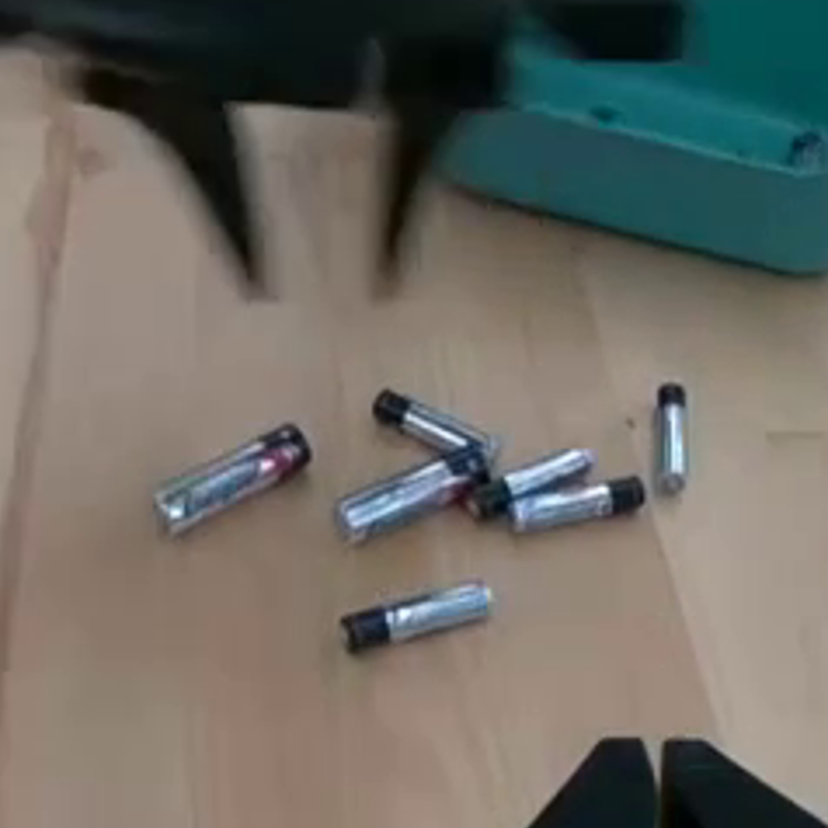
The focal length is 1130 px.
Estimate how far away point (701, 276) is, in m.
0.441
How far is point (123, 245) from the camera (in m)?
0.405
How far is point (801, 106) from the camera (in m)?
0.506
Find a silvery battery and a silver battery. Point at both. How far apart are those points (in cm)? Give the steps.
Silvery battery: at (384, 506), depth ≈ 33.4 cm
Silver battery: at (547, 509), depth ≈ 34.4 cm
Offset in the image plane ≈ 4.8 cm
Depth offset = 34.4 - 33.4 = 1.0 cm
Straight-line distance = √(offset in the image plane² + depth offset²) = √(4.8² + 1.0²) = 4.9 cm
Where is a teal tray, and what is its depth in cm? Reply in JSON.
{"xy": [725, 172], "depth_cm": 40.7}
